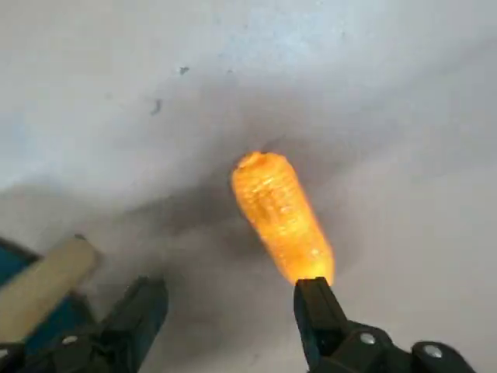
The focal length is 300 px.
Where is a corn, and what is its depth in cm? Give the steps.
Location: (269, 194)
Edges: (258, 234), (311, 209)
Size in pixels = √((311 - 258)² + (234 - 209)²) = 59 px
Actual size ≈ 4.3 cm
Depth = focal length × actual size / size in pixels = 300 × 4.3 / 59 = 21.9 cm
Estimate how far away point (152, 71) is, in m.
0.221
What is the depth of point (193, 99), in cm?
22.7
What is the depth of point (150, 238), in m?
0.267
